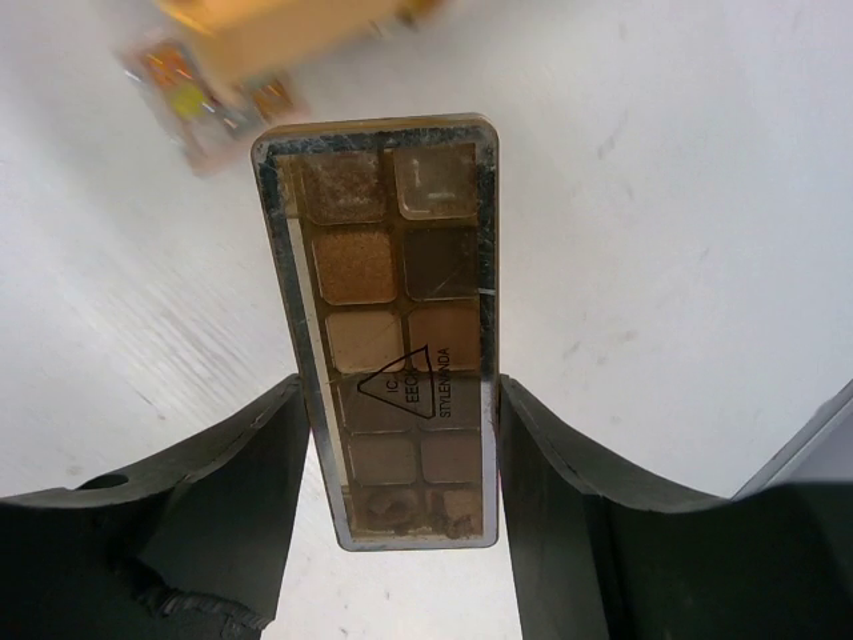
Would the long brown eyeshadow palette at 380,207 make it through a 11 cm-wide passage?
yep
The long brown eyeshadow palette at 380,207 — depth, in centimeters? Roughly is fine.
12 cm
